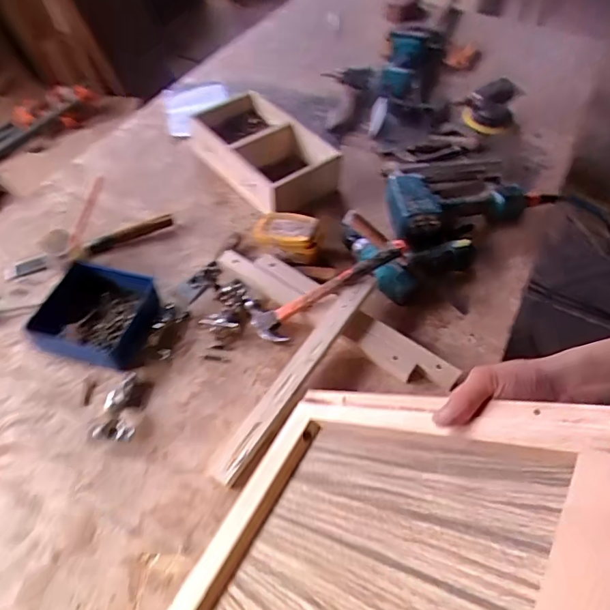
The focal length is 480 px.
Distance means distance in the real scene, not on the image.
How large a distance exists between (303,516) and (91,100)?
92.48 inches

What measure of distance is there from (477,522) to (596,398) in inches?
5.76

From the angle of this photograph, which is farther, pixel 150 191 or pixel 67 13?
pixel 67 13

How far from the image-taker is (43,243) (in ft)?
2.580

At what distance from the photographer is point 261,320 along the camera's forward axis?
0.771 metres

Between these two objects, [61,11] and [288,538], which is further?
[61,11]

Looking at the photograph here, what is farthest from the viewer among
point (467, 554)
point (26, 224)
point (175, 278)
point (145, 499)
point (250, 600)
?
point (26, 224)

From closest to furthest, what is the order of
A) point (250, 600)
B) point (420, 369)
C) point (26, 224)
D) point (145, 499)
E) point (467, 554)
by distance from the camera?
point (467, 554), point (250, 600), point (145, 499), point (420, 369), point (26, 224)

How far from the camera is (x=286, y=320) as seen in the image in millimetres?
775

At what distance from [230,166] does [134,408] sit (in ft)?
1.713

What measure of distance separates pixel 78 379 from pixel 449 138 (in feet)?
2.898

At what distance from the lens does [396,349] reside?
723 millimetres

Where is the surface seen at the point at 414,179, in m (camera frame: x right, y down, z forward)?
(0.212, -0.243, 0.931)

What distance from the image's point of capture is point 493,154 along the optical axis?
1.049 m

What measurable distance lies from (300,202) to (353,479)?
24.22 inches

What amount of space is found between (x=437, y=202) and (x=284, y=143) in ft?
1.173

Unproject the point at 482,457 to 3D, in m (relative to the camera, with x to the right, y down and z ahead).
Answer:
(0.139, 0.120, 0.379)

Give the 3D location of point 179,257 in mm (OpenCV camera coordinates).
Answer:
(-232, -87, 887)

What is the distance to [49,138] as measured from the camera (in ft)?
7.074

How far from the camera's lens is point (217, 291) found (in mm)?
806

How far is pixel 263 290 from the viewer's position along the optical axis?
0.812 metres

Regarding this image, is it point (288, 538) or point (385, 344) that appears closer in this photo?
point (288, 538)

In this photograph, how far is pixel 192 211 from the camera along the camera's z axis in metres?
0.957
